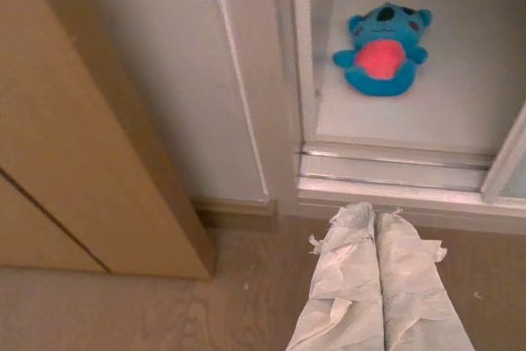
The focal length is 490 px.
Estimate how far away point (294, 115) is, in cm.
63.5
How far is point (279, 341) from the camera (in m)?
0.701
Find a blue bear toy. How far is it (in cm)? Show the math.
Location: (381, 62)
Endpoints: (373, 95), (390, 3)
Apparent span = sqrt((390 - 373)**2 + (95 - 3)**2) = 94 px
Actual span ~ 15.2 cm
Depth = focal length * actual span / apparent span = 490 * 15.2 / 94 = 79.2 cm
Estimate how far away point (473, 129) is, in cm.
76.5
